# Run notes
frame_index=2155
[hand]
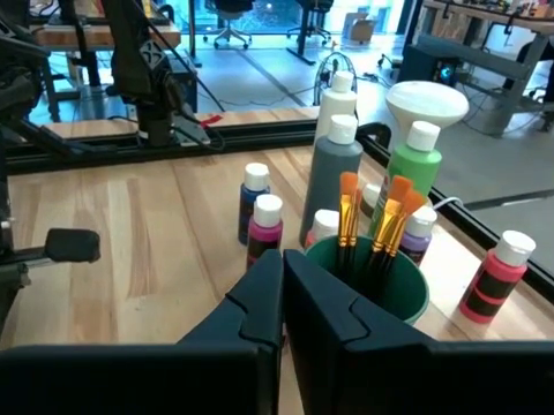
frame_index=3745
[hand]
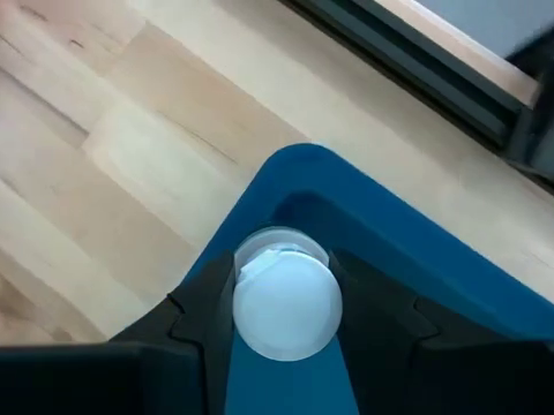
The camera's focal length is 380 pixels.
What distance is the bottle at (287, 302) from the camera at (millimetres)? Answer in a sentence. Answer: That's 93 mm.
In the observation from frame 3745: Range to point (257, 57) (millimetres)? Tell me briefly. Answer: Looks like 210 mm.
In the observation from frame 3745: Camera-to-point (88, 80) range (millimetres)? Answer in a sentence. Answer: The camera is 216 mm from point (88, 80).
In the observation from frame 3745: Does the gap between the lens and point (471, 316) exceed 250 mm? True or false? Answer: False.
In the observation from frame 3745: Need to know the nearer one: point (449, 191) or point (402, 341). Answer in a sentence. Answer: Point (402, 341) is in front.
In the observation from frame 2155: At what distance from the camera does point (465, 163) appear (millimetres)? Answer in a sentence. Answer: It's about 2612 mm away.
